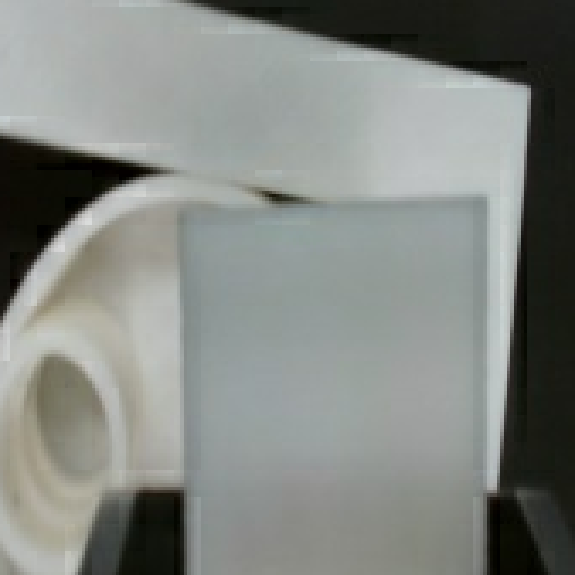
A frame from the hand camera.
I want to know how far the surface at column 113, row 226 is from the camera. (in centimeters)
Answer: ~13.5 cm
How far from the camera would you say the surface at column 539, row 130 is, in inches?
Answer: ~6.1 in
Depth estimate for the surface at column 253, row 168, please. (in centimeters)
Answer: ~12.0 cm
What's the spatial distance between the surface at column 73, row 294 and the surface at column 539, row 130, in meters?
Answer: ~0.131 m
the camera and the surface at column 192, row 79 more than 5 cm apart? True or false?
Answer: true
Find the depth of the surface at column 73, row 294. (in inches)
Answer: ~5.3 in
